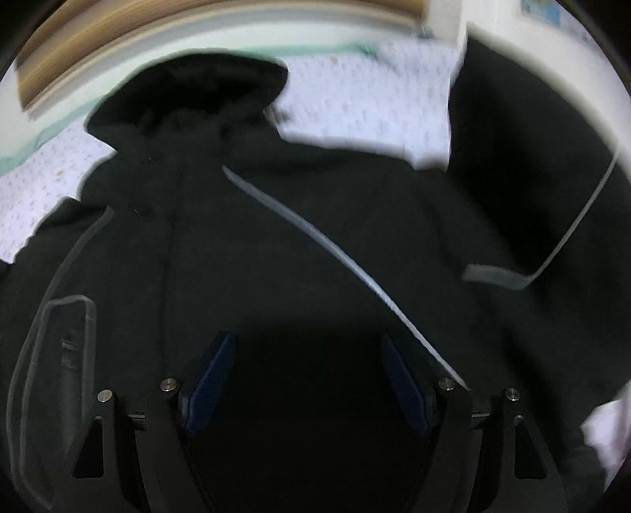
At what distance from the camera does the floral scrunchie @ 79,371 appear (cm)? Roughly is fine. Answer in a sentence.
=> I can't see the floral scrunchie here.
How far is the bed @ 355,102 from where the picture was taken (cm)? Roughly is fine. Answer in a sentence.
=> That's 33 cm.
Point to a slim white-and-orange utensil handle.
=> I'd need a view that shows the slim white-and-orange utensil handle, and this one doesn't.
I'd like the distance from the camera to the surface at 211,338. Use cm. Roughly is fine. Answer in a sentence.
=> The surface at 211,338 sits about 11 cm away.
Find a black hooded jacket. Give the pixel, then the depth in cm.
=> 275,244, 15 cm
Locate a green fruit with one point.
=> I'd need a view that shows the green fruit, and this one doesn't.
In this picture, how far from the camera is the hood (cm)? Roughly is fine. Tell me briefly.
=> About 23 cm from the camera.
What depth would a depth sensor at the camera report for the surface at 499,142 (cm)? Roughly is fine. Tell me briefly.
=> Depth: 10 cm.
